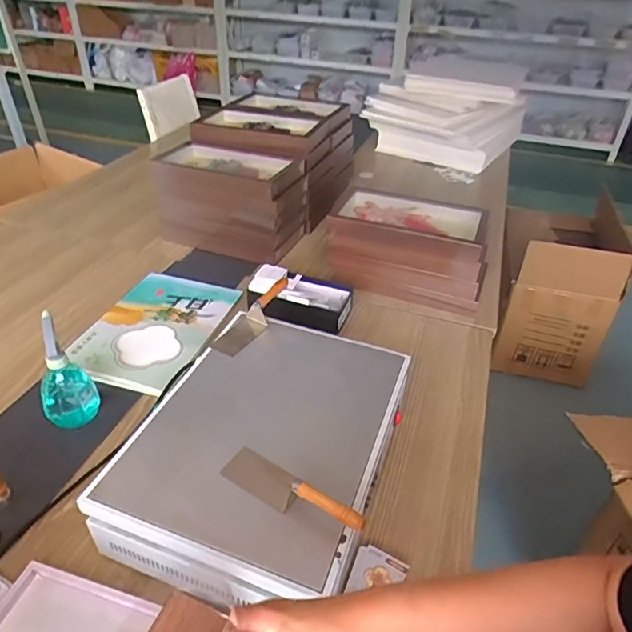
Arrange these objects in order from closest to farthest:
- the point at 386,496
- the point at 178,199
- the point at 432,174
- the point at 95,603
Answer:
the point at 95,603, the point at 386,496, the point at 178,199, the point at 432,174

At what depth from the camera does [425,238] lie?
106.7 cm

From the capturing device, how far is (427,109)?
69.80 inches

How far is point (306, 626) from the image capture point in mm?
350

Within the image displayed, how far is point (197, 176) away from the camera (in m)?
1.219

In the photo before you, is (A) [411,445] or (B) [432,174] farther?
(B) [432,174]

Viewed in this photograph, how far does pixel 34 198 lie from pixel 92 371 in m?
0.789

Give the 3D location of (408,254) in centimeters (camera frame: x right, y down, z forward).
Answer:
(20.6, -13.6, 111.0)

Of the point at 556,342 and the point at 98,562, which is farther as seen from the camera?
the point at 556,342

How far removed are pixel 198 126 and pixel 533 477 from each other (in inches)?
51.89

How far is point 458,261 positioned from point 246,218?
53.2cm

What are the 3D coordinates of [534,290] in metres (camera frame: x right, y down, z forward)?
(0.814, -0.097, 1.856)

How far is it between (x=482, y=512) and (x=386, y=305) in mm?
691

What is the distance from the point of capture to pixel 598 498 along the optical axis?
1325 mm

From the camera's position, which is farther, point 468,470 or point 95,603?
point 468,470

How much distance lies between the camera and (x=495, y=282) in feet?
3.963

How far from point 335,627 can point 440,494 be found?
46.4cm

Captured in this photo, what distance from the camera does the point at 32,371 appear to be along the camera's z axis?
90.6 centimetres

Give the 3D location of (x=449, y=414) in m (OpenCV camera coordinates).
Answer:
(0.242, 0.180, 0.907)

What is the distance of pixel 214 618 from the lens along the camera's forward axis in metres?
0.290

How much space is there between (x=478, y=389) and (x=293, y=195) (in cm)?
68.0

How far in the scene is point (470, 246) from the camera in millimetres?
1046

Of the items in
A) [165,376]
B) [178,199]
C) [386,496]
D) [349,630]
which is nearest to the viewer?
[349,630]
